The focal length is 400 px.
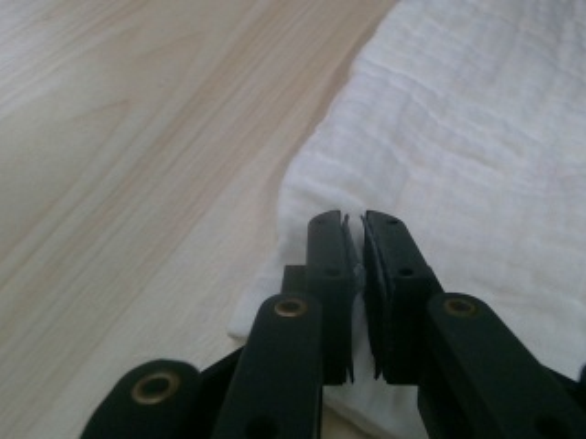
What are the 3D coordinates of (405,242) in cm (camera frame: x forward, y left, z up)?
(8.3, -2.4, -0.5)

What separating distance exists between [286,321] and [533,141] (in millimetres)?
105

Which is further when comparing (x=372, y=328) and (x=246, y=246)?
(x=246, y=246)

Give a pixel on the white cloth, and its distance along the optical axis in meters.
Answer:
[513, 172], 0.115 meters

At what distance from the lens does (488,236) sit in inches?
3.90

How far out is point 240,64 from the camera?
0.15 m

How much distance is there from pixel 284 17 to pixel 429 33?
0.190 ft

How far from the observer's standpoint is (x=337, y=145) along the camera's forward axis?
0.359ft

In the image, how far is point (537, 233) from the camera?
0.327 feet

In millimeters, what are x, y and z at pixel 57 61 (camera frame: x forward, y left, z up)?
(143, 83, 56)

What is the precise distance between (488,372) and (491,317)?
0.044 feet

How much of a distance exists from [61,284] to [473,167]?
120mm

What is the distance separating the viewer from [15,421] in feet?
0.31

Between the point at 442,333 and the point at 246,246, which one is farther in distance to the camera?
the point at 246,246

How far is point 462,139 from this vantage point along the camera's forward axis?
120mm

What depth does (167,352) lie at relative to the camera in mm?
101

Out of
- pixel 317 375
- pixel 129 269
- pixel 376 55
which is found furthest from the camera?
pixel 376 55

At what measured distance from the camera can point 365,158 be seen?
108 millimetres
